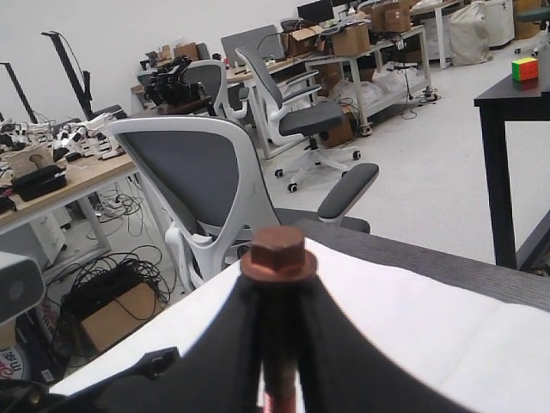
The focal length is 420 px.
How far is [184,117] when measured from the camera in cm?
92.8

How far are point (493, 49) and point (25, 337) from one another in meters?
5.235

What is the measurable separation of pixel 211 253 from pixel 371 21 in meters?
2.944

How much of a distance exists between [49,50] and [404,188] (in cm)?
339.0

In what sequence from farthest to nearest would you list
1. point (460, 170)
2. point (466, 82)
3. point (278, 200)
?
point (466, 82), point (278, 200), point (460, 170)

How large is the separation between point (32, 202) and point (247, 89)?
2.077m

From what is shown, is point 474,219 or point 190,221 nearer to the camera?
point 190,221

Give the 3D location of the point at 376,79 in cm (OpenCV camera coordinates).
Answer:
(87.8, -92.6, 366.2)

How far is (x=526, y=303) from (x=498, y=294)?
32mm

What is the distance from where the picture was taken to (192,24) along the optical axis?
481.8 cm

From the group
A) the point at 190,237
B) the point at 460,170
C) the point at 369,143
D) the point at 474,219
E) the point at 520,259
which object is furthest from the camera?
the point at 369,143

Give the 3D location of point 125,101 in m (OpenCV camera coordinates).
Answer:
(-1.615, -0.907, 4.545)

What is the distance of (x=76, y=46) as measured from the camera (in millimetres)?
4135

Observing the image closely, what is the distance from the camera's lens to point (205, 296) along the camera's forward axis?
680mm

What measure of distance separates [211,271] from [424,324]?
0.765 m

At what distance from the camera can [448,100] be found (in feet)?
12.322

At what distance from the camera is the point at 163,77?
200.3 cm

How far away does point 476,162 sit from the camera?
8.176 feet

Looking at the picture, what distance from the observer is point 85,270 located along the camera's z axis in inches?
92.09

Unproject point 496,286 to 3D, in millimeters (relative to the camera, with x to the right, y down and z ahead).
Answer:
(276, 126, 532)

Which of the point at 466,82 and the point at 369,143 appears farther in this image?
the point at 466,82

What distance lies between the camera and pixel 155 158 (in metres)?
1.159

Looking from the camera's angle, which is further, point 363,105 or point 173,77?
point 363,105
